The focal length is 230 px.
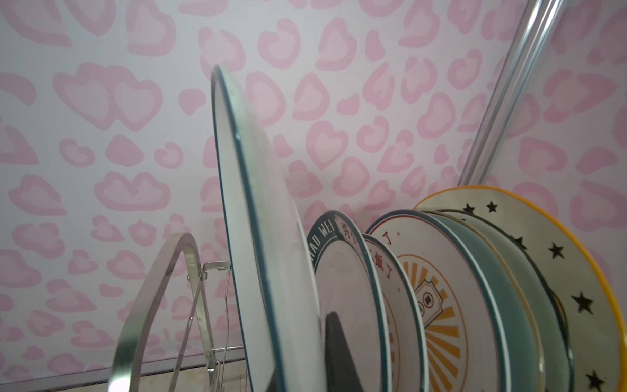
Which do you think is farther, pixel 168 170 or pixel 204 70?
pixel 168 170

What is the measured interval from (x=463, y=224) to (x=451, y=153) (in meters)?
0.297

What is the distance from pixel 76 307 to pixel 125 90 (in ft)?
1.257

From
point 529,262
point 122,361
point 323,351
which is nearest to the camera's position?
point 323,351

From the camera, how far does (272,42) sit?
1.047ft

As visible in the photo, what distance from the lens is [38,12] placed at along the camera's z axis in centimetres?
26.0

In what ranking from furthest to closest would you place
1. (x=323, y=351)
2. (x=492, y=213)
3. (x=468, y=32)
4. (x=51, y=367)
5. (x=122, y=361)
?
(x=51, y=367) → (x=468, y=32) → (x=492, y=213) → (x=122, y=361) → (x=323, y=351)

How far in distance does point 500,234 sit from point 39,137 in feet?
1.767

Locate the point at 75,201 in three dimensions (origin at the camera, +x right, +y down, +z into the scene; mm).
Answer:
(-359, 8, 347)

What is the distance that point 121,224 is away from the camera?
14.81 inches

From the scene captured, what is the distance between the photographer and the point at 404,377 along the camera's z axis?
0.526ft

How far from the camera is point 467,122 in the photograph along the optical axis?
0.423 metres

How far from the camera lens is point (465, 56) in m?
0.373

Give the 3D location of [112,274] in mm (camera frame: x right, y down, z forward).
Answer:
(-355, 130, 408)

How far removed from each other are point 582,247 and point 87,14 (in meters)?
0.515

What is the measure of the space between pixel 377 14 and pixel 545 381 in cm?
39.7

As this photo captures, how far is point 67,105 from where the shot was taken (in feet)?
0.982

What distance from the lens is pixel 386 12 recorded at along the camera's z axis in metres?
0.330

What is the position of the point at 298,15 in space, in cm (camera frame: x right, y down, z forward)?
(-2.0, -22.7, 31.3)

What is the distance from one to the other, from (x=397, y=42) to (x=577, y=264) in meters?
0.324

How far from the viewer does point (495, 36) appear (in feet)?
1.208

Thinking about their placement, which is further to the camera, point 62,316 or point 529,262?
point 62,316

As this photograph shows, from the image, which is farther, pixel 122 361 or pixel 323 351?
pixel 122 361
